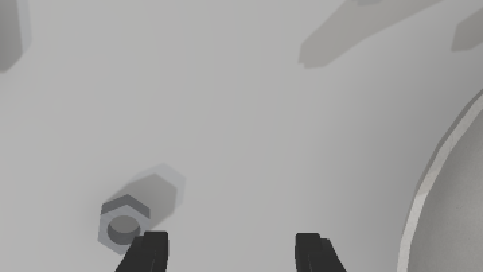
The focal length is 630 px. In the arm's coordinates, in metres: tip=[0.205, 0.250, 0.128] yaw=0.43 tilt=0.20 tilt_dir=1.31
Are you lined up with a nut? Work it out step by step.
Nut: pixel (123, 209)
Going straight down, the gripper lands at: (214, 173)
Offset right in the picture: about -0.031 m
Offset up in the picture: about -0.007 m
Picture right, in the arm's axes = (cos(yaw), sin(yaw)) = (cos(0.43), sin(0.43)) = (0.909, 0.417)
Picture up, in the arm's axes = (-sin(yaw), cos(yaw)) = (-0.417, 0.909)
Move = offset right * picture right + offset up * picture up = -0.031 * (0.909, 0.417) + (-0.007) * (-0.417, 0.909) = (-0.025, -0.019) m
New position = tip + move = (0.205, 0.250) + (-0.025, -0.019) = (0.180, 0.231) m
Distance to move = sqrt((-0.025)^2 + (-0.019)^2) = 0.031 m
Lined up (within 0.02 m)? 0.031 >= 0.02, so no
